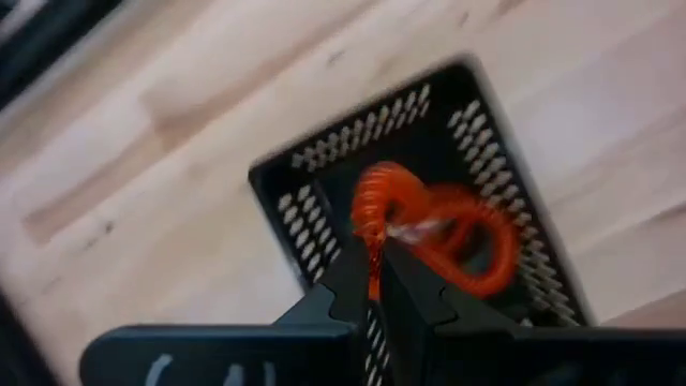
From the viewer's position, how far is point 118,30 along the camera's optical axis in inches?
9.06

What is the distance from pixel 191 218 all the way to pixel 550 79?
238 millimetres

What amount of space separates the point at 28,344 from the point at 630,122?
1.470ft

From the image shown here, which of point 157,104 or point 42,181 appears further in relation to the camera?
point 42,181

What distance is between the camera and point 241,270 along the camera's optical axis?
0.237 meters

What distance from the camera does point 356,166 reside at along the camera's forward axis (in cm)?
21.1

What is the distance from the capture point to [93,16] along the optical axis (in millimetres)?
228

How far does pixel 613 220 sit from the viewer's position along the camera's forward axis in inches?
7.57

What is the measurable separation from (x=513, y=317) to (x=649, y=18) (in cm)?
17.5

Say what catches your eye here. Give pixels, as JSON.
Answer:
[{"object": "orange-red spring keychain", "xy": [377, 209]}]

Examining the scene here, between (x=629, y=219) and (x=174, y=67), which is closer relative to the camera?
(x=629, y=219)

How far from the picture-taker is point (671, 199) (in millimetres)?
186

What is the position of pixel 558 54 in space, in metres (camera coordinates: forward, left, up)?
(0.187, -0.116, 0.077)

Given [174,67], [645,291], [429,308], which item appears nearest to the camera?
[429,308]

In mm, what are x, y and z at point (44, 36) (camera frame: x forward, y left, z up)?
(229, 200, 106)

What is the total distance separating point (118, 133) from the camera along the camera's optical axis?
24.0cm

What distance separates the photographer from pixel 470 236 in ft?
0.640

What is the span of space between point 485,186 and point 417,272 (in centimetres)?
12.2
